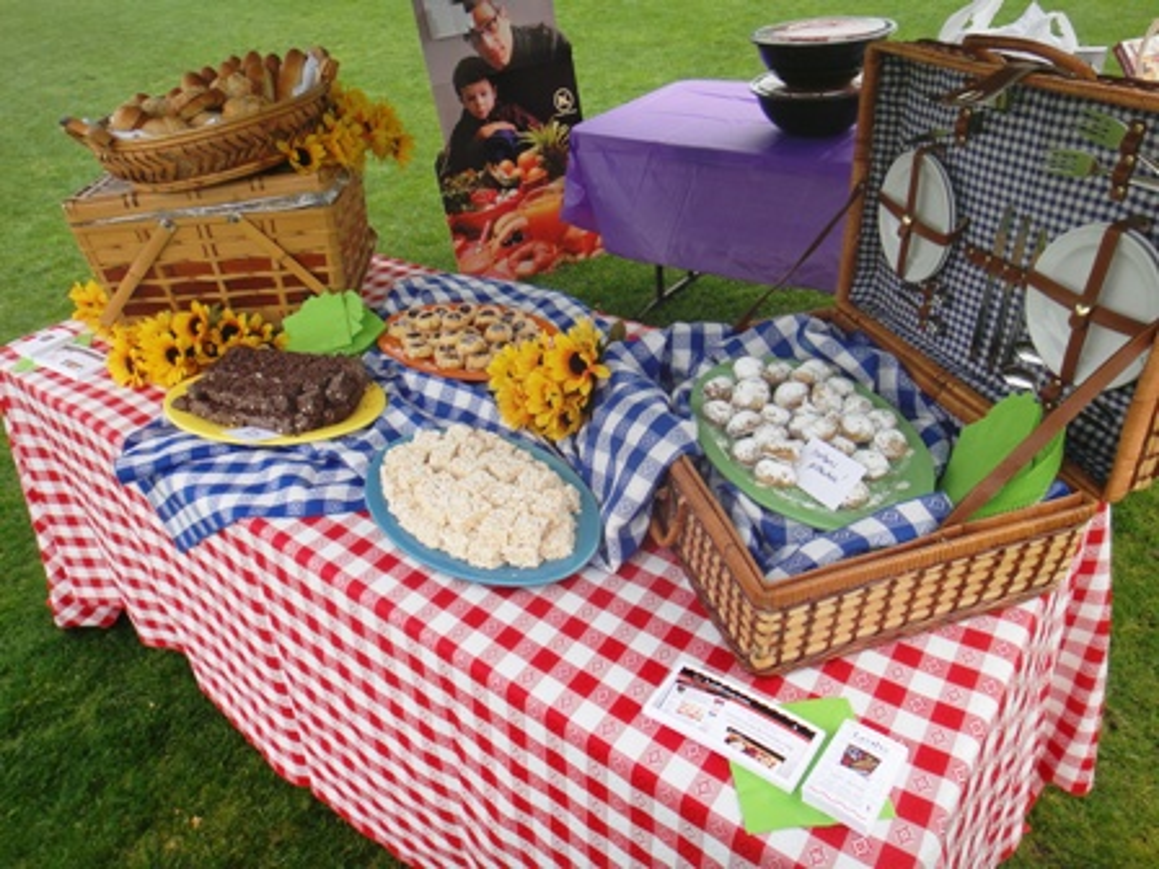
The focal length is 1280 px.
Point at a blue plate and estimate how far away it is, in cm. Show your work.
Pixel: (498, 572)
Endpoints: (371, 515), (598, 544)
Size in pixels = sqrt((598 - 371)**2 + (544 - 515)**2) = 229 px
Actual size ~ 27.8 cm
Distance = focal length * actual size / size in pixels = 1280 * 27.8 / 229 = 155.4 cm
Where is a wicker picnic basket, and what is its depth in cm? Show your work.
Pixel: (223, 241)
Endpoints: (81, 249), (373, 236)
Size in pixels = sqrt((373 - 81)**2 + (249 - 236)**2) = 292 px
Actual size ~ 44.7 cm
Distance = focal length * actual size / size in pixels = 1280 * 44.7 / 292 = 195.9 cm
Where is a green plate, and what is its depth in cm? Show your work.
Pixel: (800, 500)
Endpoints: (702, 443), (932, 490)
Size in pixels = sqrt((932 - 702)**2 + (490 - 443)**2) = 235 px
Actual size ~ 27.0 cm
Distance = focal length * actual size / size in pixels = 1280 * 27.0 / 235 = 147.1 cm
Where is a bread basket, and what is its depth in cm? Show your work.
Pixel: (208, 143)
Endpoints: (102, 166), (322, 115)
Size in pixels = sqrt((322 - 102)**2 + (166 - 115)**2) = 226 px
Actual size ~ 32.8 cm
Distance = focal length * actual size / size in pixels = 1280 * 32.8 / 226 = 185.8 cm
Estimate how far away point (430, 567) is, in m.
1.544
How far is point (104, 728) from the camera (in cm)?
222.1
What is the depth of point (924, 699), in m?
1.363
